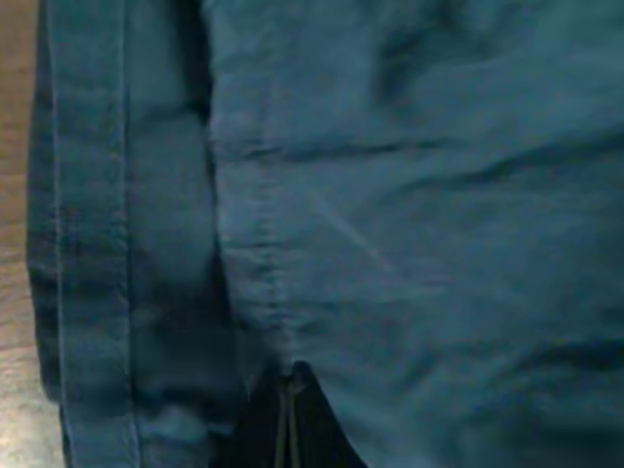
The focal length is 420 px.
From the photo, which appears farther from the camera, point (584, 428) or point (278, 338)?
point (584, 428)

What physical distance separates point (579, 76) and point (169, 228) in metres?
0.136

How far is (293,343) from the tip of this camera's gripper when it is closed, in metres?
0.027

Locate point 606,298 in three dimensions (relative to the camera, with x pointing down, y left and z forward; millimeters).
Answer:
(22, -102, 150)

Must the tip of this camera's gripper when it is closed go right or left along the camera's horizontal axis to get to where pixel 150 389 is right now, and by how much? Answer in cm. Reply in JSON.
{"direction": "left", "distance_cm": 3.9}

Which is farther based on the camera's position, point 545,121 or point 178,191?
point 545,121

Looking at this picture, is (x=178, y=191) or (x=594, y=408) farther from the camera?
(x=594, y=408)

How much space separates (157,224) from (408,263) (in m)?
0.074

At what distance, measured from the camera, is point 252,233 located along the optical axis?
0.116 m

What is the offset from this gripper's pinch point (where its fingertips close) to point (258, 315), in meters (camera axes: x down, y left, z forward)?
(-0.011, 0.010, 0.024)

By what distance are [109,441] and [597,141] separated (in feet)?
0.575

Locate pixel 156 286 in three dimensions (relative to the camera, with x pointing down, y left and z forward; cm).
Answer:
(1.4, 4.2, 11.3)

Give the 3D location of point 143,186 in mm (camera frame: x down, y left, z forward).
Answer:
(-13, 45, 110)

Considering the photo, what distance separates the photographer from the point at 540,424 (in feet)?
0.482

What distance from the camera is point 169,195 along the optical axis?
112mm

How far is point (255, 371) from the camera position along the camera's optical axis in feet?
0.391

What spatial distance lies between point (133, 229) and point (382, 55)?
8.5 centimetres

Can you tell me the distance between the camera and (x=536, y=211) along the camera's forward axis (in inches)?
5.54

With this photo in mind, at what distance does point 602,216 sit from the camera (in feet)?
0.482

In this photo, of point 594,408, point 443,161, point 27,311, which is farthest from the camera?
point 594,408

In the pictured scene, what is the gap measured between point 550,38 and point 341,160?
0.254 feet

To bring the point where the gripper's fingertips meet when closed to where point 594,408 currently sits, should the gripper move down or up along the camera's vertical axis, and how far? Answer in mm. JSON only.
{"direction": "down", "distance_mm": 27}

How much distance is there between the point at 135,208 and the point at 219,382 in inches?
2.08

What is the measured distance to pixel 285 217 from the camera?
11.8cm

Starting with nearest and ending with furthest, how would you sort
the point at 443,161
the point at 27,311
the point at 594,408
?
the point at 27,311, the point at 443,161, the point at 594,408

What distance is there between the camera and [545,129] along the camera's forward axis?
0.139 metres

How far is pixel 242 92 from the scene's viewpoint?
0.369 feet
